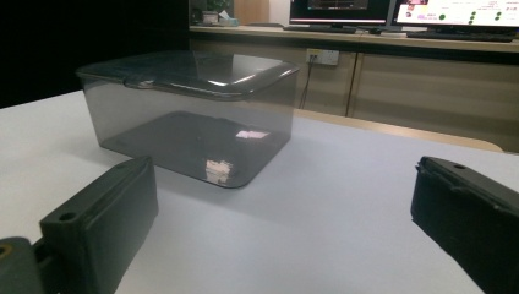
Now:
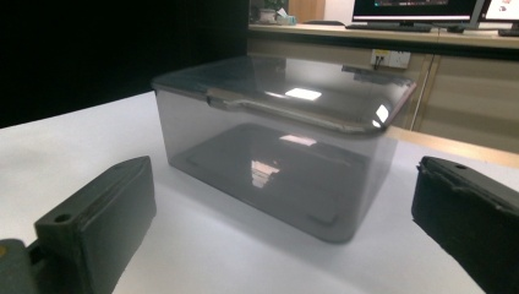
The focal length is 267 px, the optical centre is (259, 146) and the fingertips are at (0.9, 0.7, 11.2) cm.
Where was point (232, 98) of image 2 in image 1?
[143, 79]
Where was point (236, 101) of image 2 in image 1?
[146, 81]
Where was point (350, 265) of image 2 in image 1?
[243, 201]
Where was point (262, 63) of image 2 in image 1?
[180, 55]
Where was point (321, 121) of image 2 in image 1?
[206, 91]
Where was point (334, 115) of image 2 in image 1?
[216, 86]
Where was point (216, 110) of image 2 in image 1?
[131, 91]
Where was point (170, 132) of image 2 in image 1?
[100, 118]
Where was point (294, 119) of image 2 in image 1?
[187, 91]
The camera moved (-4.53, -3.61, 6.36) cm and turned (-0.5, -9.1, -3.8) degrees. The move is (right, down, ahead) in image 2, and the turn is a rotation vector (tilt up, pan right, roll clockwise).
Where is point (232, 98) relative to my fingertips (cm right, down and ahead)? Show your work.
In image 1: (143, 79)
Lens distortion: small
Corrected for the turn = (143, 79) rotated by (0.5, 9.1, 3.8) degrees = (195, 74)
Shift in x = 195 - 232 = -37 px
Pixels from centre = 195 - 259 = -64 px
Depth = (focal length * move right - pixels from centre * move ahead) / shift = (267 * (-4.53) - (-64) * 6.36) / (-37) = (-1209.51 - (-407.04)) / (-37) = -802.47 / (-37) = 21.7 cm
Right of the camera = (x - centre x) * depth / focal length = (232 - 259) * 21.7 / 267 = -2.2 cm
Down from the camera = (y - centre y) * depth / focal length = (98 - 146) * 21.7 / 267 = -3.9 cm
From the fingertips = (right, down, depth) - fingertips = (-2.2, -3.9, 21.7) - (0.9, 0.7, 11.2) = (-3.1, -4.6, 10.5) cm
If I closed now, would that point be between the fingertips? no
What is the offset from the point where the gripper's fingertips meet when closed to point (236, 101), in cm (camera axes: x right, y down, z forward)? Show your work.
In image 1: (146, 81)
Lens distortion: small
Corrected for the turn = (146, 81) rotated by (0.5, 9.1, 3.8) degrees = (197, 76)
Shift in x = 197 - 236 = -39 px
Pixels from centre = 197 - 259 = -62 px
Depth = (focal length * move right - pixels from centre * move ahead) / shift = (267 * (-4.53) - (-62) * 6.36) / (-39) = (-1209.51 - (-394.32)) / (-39) = -815.19 / (-39) = 20.9 cm
Right of the camera = (x - centre x) * depth / focal length = (236 - 259) * 20.9 / 267 = -1.8 cm
Down from the camera = (y - centre y) * depth / focal length = (101 - 146) * 20.9 / 267 = -3.5 cm
From the fingertips = (right, down, depth) - fingertips = (-1.8, -3.5, 20.9) - (0.9, 0.7, 11.2) = (-2.7, -4.2, 9.7) cm
If I closed now, would that point be between the fingertips? no
